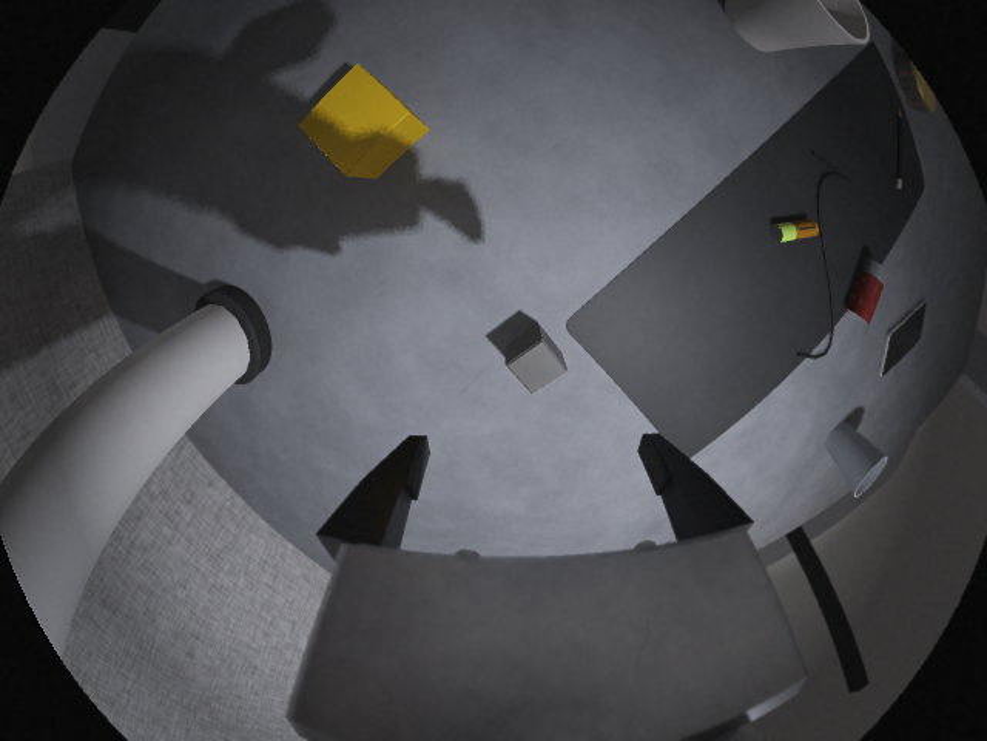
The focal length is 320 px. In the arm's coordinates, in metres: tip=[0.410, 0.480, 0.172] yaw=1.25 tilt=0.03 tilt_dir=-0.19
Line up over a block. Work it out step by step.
Block: at (534, 358)
Spot straight below the gripper: (520, 311)
Gap right in the picture: about 0.008 m
Gap up in the picture: about -0.022 m
Picture right, in the arm's axes = (cos(yaw), sin(yaw)) = (cos(1.25), sin(1.25)) = (0.315, 0.949)
Picture up, in the arm's axes = (-sin(yaw), cos(yaw)) = (-0.949, 0.315)
Move = gap right * picture right + gap up * picture up = 0.008 * (0.315, 0.949) + (-0.022) * (-0.949, 0.315) = (0.023, 0.001) m
New position = tip + move = (0.410, 0.480) + (0.023, 0.001) = (0.433, 0.481) m
Length of the move = sqrt(0.023^2 + 0.001^2) = 0.023 m
Already lined up (within 0.02 m)? 0.023 >= 0.02, so no
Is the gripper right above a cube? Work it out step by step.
Cube: at (361, 125)
Spot straight below the gripper: (520, 311)
Gap right in the picture: about -0.080 m
Gap up in the picture: about 0.119 m
Picture right, in the arm's axes = (cos(yaw), sin(yaw)) = (cos(1.25), sin(1.25)) = (0.315, 0.949)
Picture up, in the arm's axes = (-sin(yaw), cos(yaw)) = (-0.949, 0.315)
Move = gap right * picture right + gap up * picture up = -0.080 * (0.315, 0.949) + 0.119 * (-0.949, 0.315) = (-0.138, -0.038) m
New position = tip + move = (0.410, 0.480) + (-0.138, -0.038) = (0.272, 0.442) m
Length of the move = sqrt((-0.138)^2 + (-0.038)^2) = 0.143 m
Lined up (within 0.02 m)? 0.143 >= 0.02, so no
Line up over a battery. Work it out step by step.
Battery: at (794, 230)
Spot straight below the gripper: (520, 311)
Gap right in the picture: about 0.213 m
Gap up in the picture: about 0.083 m
Picture right, in the arm's axes = (cos(yaw), sin(yaw)) = (cos(1.25), sin(1.25)) = (0.315, 0.949)
Picture up, in the arm's axes = (-sin(yaw), cos(yaw)) = (-0.949, 0.315)
Move = gap right * picture right + gap up * picture up = 0.213 * (0.315, 0.949) + 0.083 * (-0.949, 0.315) = (-0.012, 0.228) m
New position = tip + move = (0.410, 0.480) + (-0.012, 0.228) = (0.398, 0.708) m
Length of the move = sqrt((-0.012)^2 + 0.228^2) = 0.228 m
Already lined up (within 0.02 m)? 0.228 >= 0.02, so no
